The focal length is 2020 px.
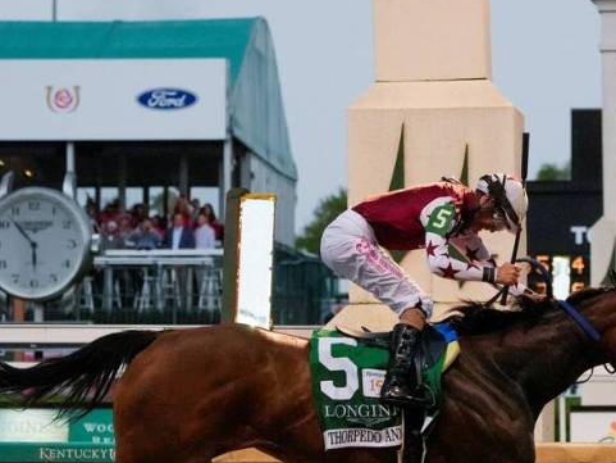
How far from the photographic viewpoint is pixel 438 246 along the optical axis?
8.17 metres

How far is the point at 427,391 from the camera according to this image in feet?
26.8

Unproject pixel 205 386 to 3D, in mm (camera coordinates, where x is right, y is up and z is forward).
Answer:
(-415, -628, 8217)

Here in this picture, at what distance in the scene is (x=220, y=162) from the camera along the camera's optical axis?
26522 mm

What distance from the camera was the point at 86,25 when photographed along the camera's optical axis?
26.5 meters

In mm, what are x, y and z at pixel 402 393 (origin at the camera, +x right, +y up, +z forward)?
(381, -649, 8126)

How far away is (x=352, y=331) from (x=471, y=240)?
740mm

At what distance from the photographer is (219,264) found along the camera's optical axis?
71.6 ft

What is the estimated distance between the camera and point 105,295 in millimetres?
21337

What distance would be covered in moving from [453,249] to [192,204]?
16.6 m

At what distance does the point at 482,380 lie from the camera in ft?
27.3

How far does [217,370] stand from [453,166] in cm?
256

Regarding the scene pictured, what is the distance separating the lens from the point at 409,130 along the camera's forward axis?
34.2ft

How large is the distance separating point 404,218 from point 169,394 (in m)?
1.27

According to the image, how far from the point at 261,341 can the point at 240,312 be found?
1.65 m

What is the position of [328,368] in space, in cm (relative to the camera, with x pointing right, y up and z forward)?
(8, -56, 824)

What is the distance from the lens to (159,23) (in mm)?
26771

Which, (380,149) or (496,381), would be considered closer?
(496,381)

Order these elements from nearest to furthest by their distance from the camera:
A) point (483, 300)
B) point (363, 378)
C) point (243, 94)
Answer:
point (363, 378)
point (483, 300)
point (243, 94)

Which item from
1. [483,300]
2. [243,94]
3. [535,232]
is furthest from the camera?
[243,94]

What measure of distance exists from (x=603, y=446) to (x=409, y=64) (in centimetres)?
244

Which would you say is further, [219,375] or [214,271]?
[214,271]

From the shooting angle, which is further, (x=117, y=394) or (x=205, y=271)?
(x=205, y=271)
